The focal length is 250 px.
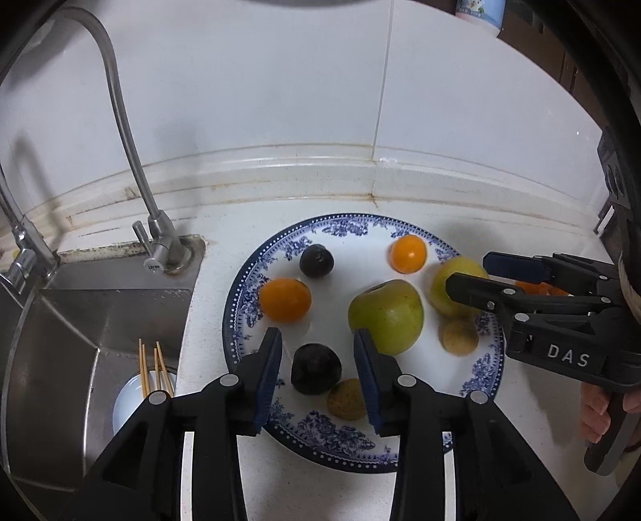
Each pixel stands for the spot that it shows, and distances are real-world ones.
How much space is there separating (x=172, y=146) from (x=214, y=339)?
0.221 metres

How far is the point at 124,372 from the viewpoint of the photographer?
1.028 feet

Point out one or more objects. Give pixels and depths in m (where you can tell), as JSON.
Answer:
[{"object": "blue-rimmed plate", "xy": [248, 305], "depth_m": 0.173}, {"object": "dark plum", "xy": [315, 369]}]

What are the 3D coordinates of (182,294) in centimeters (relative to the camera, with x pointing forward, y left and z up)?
(20.6, 12.7, -2.1)

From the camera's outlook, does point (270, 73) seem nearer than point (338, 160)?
Yes

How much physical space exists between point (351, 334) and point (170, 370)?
0.878 feet

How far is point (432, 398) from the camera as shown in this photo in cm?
6.6

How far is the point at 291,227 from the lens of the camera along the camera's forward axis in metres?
0.223

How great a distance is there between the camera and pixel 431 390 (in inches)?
2.74

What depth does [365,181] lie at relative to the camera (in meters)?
0.271

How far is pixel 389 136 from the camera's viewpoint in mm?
240

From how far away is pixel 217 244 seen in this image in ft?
0.753

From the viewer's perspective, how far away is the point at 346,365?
0.155 metres

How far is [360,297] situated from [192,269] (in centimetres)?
16.8

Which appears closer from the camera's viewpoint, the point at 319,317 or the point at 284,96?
the point at 319,317

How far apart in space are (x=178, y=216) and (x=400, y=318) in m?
0.267

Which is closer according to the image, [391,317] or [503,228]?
[391,317]

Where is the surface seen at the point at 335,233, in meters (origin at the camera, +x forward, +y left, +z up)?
(0.228, -0.017, 0.037)
